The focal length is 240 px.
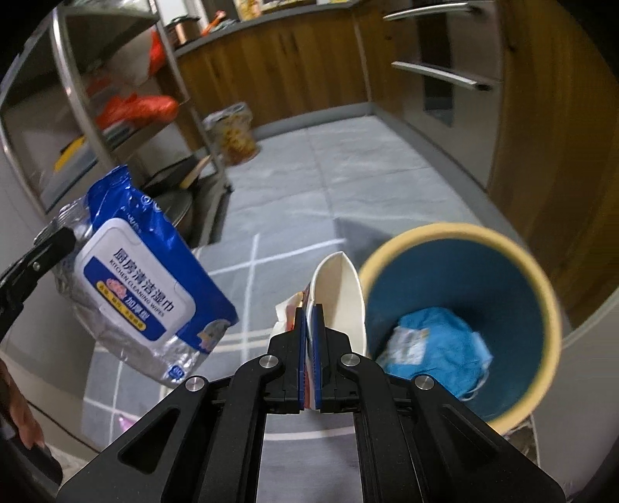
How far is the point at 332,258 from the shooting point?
151mm

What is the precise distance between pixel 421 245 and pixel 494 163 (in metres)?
0.415

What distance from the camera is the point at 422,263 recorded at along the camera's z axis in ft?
0.982

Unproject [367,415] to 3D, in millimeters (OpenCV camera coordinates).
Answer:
(15, 43, 52)

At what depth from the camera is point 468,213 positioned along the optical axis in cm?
61.9

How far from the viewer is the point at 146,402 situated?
8.94 inches

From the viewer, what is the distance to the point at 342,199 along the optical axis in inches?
30.96

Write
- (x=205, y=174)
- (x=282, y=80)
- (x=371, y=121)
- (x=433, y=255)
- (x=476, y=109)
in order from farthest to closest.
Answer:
1. (x=371, y=121)
2. (x=282, y=80)
3. (x=205, y=174)
4. (x=476, y=109)
5. (x=433, y=255)

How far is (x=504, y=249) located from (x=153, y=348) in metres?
0.388

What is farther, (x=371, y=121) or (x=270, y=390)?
(x=371, y=121)

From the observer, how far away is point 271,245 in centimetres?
37.3

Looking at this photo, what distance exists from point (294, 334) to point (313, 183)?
0.851 metres

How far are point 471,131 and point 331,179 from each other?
0.543 metres

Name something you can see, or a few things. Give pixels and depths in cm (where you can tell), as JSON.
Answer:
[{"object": "pink scrap", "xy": [123, 420]}, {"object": "crumpled blue bag", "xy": [433, 344], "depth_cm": 33.0}, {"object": "flattened white paper cup", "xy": [342, 286], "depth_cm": 15.1}]

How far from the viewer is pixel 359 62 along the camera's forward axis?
1.035m

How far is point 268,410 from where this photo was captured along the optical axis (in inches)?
2.58

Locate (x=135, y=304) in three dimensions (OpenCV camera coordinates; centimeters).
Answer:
(-12.0, 3.4, 12.8)

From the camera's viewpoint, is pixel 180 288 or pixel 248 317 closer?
pixel 180 288
